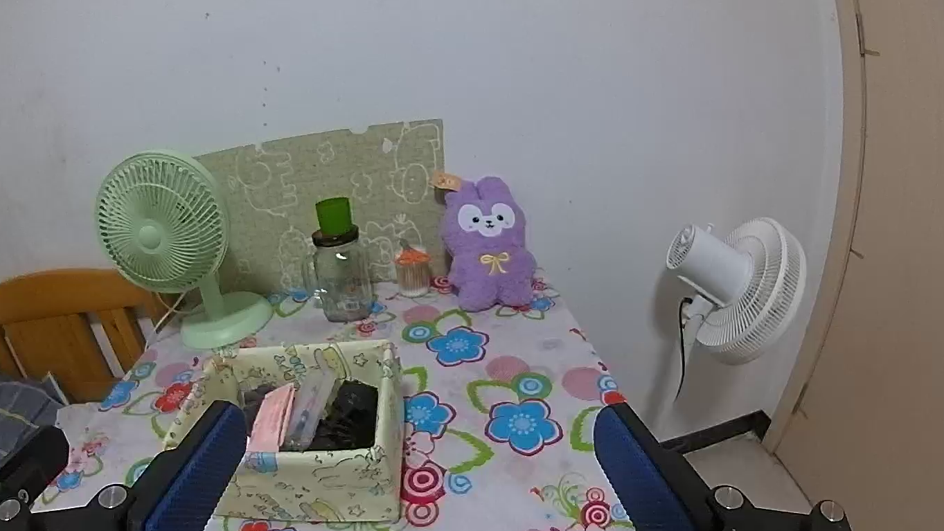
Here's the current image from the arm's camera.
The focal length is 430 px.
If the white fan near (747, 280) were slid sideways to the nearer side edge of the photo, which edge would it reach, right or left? right
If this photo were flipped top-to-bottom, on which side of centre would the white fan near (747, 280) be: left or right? right
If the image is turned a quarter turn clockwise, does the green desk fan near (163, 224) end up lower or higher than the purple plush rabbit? higher
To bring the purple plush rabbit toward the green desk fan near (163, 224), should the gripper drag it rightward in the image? no
